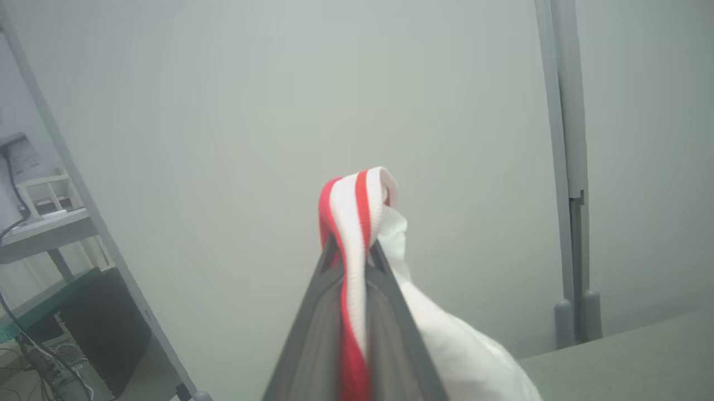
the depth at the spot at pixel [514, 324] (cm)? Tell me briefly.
The spot at pixel [514, 324] sits about 54.2 centimetres away.
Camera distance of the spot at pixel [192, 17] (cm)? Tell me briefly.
About 36.0 centimetres.
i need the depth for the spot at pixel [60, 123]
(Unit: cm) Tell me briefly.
The camera is 38.5 centimetres from the spot at pixel [60, 123].
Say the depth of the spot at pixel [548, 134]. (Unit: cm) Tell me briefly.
The spot at pixel [548, 134] sits about 44.7 centimetres away.
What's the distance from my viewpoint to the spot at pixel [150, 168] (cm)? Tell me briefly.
The depth is 41.1 centimetres.
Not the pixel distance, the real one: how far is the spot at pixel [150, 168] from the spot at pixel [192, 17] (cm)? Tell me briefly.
They're about 22.5 centimetres apart.
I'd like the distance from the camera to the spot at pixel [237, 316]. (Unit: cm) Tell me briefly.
Close to 49.1 centimetres.
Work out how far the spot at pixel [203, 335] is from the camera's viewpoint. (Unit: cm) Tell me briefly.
The depth is 49.8 centimetres.
